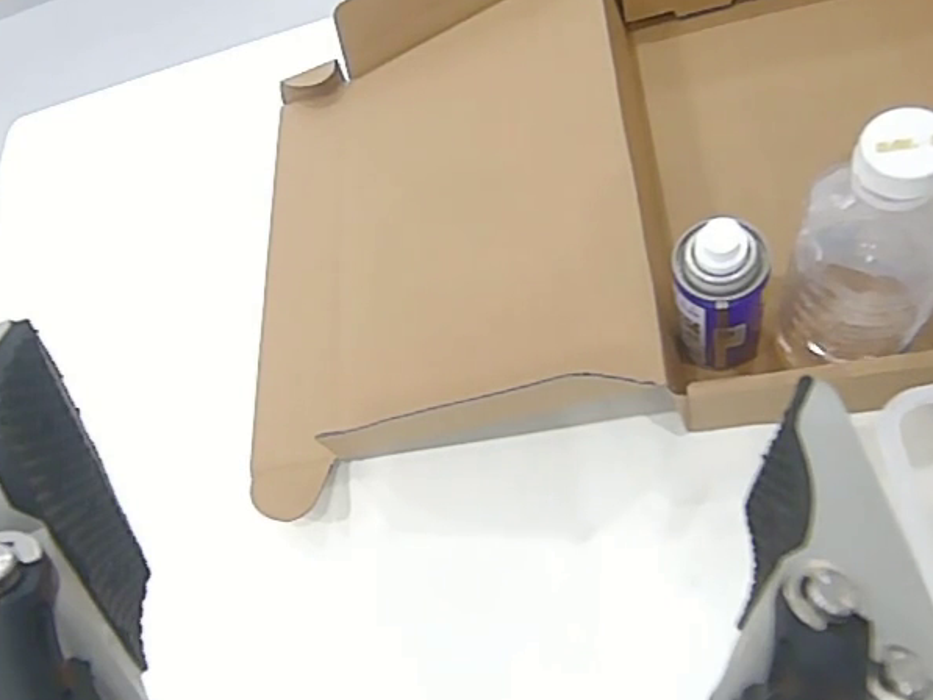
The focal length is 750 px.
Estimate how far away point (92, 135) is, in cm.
67.5
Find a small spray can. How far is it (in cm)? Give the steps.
Position in the image: (721, 264)
Opposite edges: (675, 293), (763, 293)
Size in pixels = 763 - 675 = 88 px
Actual size ~ 4.0 cm
Depth = focal length * actual size / size in pixels = 750 * 4.0 / 88 = 34.1 cm
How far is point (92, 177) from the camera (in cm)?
65.3
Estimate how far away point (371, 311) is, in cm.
48.7
